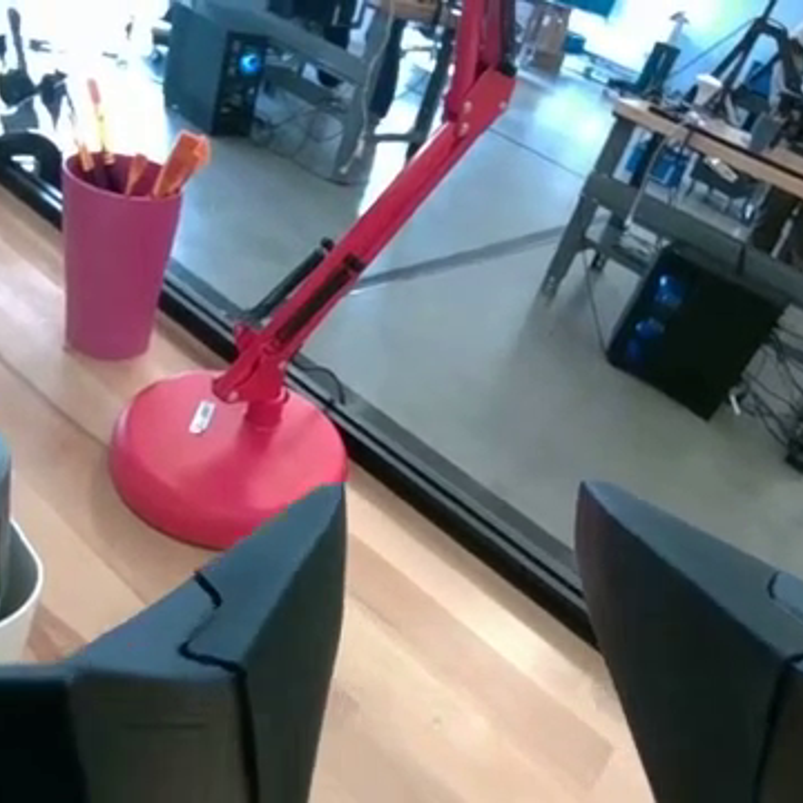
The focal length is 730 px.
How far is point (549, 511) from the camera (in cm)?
192.6
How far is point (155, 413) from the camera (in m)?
0.453
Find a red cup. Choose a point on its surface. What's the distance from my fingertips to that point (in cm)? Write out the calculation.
Where the fingertips would meet: at (479, 517), depth ≈ 10.9 cm
Red cup: at (117, 224), depth ≈ 46.5 cm
Ahead = object depth - fingertip depth = 46.5 - 10.9 = 35.6 cm
Right of the fingertips ≈ -19.8 cm
Down from the fingertips ≈ -12.8 cm
Straight-line distance = √(ahead² + right² + down²) = √(35.6² + (-19.8)² + (-12.8)²) = 42.7 cm
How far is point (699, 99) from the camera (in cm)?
266.3
